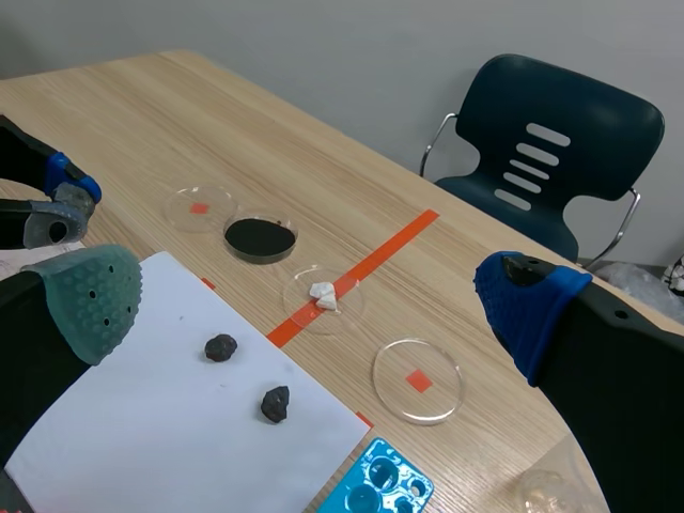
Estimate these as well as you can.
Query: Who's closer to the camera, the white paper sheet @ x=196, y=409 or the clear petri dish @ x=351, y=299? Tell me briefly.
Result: That would be the white paper sheet.
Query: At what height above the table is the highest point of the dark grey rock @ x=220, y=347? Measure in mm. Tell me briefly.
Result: It reaches 19 millimeters.
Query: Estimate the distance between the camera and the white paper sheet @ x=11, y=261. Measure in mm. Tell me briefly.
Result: Roughly 421 millimeters.
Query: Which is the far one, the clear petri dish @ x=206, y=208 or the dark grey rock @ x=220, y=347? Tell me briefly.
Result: I'd go with the clear petri dish.
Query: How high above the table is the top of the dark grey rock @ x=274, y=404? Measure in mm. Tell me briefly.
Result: It reaches 20 millimeters.
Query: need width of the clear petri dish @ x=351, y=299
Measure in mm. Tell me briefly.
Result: Somewhere near 89 millimeters.
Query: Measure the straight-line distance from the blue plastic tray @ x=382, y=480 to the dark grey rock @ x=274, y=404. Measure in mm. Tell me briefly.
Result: 118 millimeters or so.
